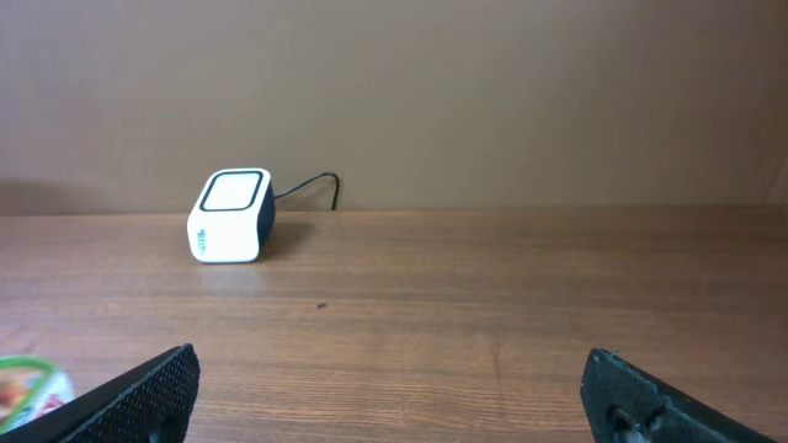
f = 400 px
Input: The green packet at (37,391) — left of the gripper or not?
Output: yes
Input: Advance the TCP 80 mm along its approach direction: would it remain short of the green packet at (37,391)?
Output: yes
